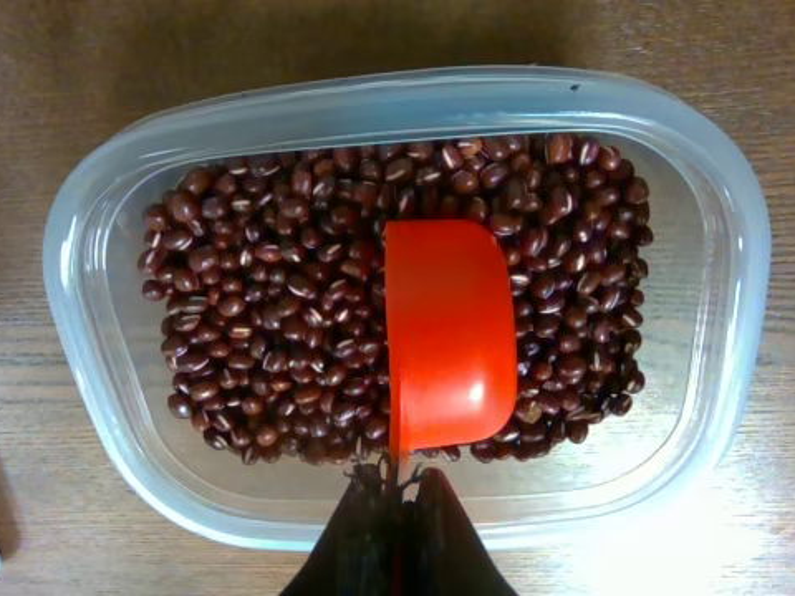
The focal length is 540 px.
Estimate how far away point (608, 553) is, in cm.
24.3
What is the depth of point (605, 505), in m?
0.143
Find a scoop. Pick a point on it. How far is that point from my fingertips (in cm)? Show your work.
Where the fingertips would meet: pixel (408, 494), depth ≈ 9.5 cm
Scoop: pixel (449, 305), depth ≈ 12.0 cm
Forward = object depth − fingertip depth = 12.0 − 9.5 = 2.5 cm
Right of the fingertips ≈ 0.9 cm
Down from the fingertips ≈ -3.3 cm
Distance = √(forward² + right² + down²) = √(2.5² + 0.9² + (-3.3)²) = 4.2 cm
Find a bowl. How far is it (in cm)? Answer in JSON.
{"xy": [492, 91], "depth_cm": 10.2}
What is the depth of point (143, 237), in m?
0.138
